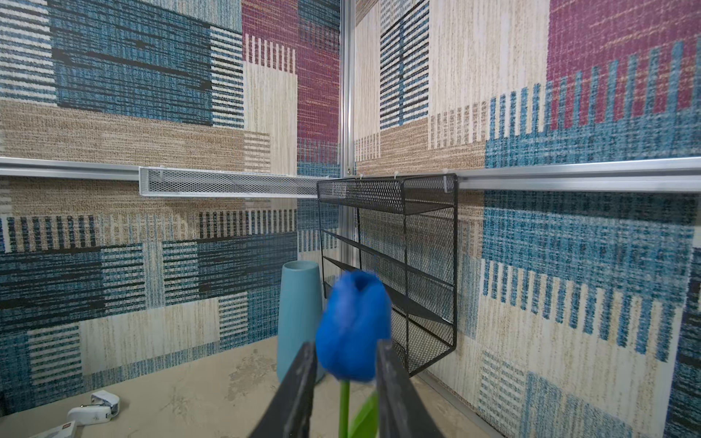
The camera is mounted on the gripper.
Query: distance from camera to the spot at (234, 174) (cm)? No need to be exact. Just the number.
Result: 59
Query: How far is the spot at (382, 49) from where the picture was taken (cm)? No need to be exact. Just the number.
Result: 61
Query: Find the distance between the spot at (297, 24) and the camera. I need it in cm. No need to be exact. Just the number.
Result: 67
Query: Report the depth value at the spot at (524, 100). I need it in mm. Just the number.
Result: 358
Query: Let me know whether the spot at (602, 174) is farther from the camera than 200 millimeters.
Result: Yes
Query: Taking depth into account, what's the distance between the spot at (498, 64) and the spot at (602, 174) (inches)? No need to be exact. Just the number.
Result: 9
